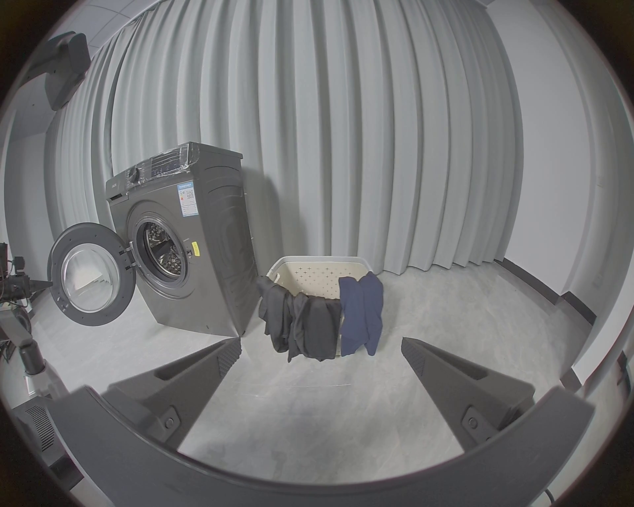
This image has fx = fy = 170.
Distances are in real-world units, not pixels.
Could you work out the distance between the spot at <194, 225> and the spot at <382, 245>? 106 cm
Distance of the spot at <421, 272> from the lens? 123 cm
Depth of the spot at <280, 230> from the viewer? 105 cm
What's the camera's distance to the spot at <194, 225>? 51 cm
hey which is further back, the spot at <382, 245> or the spot at <193, 268> The spot at <382, 245>
Tell me how far it is between the spot at <317, 152> and the spot at <367, 150>. 31 cm
